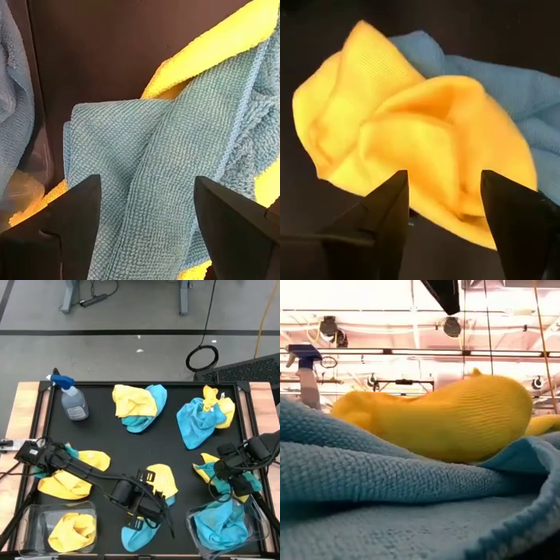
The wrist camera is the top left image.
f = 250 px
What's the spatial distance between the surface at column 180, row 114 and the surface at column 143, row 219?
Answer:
about 5.7 centimetres
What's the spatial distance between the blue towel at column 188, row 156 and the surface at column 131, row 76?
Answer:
about 7.4 centimetres
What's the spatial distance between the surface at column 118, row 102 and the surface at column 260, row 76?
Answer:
about 8.4 centimetres
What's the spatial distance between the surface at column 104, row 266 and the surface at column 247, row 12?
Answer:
about 14.5 centimetres
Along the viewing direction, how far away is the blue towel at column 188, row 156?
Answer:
about 13.1 centimetres
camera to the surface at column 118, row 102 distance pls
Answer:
about 14.3 centimetres
